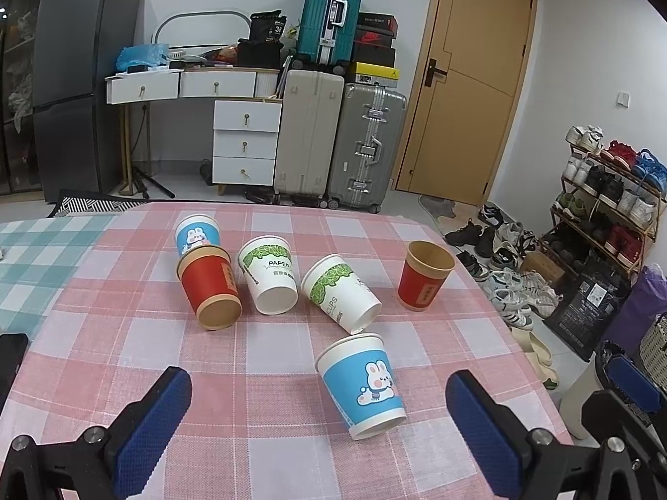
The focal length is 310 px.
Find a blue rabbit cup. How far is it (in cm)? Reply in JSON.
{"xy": [363, 386], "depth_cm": 27.7}
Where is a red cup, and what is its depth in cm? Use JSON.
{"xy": [210, 287], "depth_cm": 36.1}
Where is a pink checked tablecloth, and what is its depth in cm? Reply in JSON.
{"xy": [276, 466], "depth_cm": 25.3}
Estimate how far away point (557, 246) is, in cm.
167.8
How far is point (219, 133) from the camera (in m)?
1.60
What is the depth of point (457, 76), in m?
2.08
